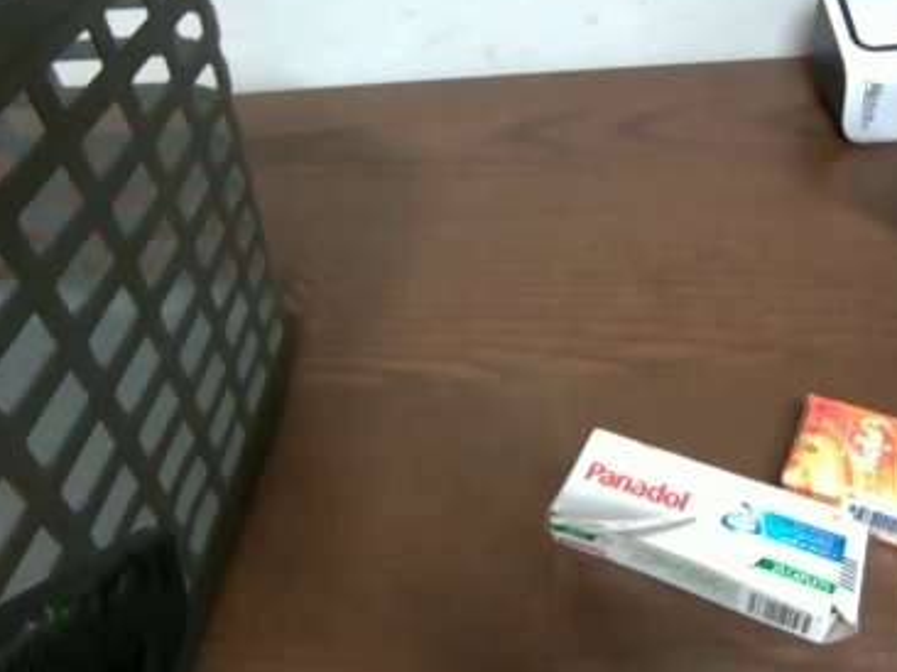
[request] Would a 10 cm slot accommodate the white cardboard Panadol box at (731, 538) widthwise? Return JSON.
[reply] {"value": true}
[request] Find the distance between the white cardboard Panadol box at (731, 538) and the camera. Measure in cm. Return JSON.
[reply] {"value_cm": 33.1}
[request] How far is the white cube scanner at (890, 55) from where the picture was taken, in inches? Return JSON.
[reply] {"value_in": 21.1}
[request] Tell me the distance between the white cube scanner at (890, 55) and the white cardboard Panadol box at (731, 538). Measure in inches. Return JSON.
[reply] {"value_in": 14.5}
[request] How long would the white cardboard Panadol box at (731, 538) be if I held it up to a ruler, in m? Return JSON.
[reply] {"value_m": 0.126}
